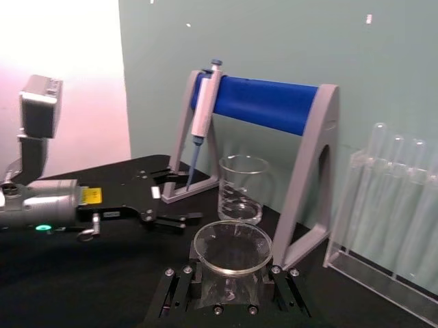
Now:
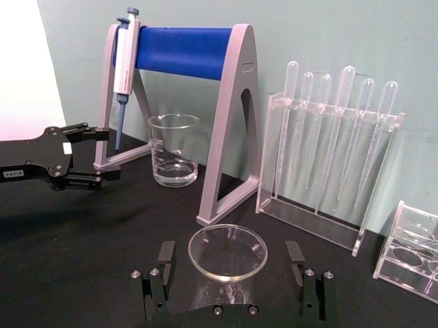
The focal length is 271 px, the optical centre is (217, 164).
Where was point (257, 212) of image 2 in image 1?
[325, 266]
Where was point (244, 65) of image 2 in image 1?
[328, 123]
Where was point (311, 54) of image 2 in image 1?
[397, 113]
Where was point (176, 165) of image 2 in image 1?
[240, 205]
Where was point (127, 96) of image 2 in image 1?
[203, 138]
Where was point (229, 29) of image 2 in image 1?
[314, 88]
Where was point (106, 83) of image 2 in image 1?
[182, 124]
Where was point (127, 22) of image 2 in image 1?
[211, 72]
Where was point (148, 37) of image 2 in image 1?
[229, 87]
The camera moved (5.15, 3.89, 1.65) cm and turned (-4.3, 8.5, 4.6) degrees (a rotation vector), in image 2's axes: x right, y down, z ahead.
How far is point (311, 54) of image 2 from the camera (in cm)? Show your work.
Match in image 1: (397, 113)
Lens distortion: small
Corrected for the turn = (397, 113) rotated by (4.3, -8.5, -4.6) degrees = (342, 85)
Parallax in x = 342 - 311 = 31 px
Pixels from centre = 342 - 217 = 125 px
Depth = (focal length × move right - pixels from centre × move ahead) / parallax = (271 × 5.15 - 125 × 1.65) / 31 = (1395.65 - 206.25) / 31 = 1189.4 / 31 = 38.4 cm
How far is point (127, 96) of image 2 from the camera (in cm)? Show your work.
Match in image 1: (203, 138)
Lens distortion: small
Corrected for the turn = (203, 138) rotated by (4.3, -8.5, -4.6) degrees = (159, 119)
Parallax in x = 159 - 127 = 32 px
Pixels from centre = 159 - 217 = -58 px
Depth = (focal length × move right - pixels from centre × move ahead) / parallax = (271 × 5.15 - (-58) × 1.65) / 32 = (1395.65 - (-95.7)) / 32 = 1491.35 / 32 = 46.6 cm
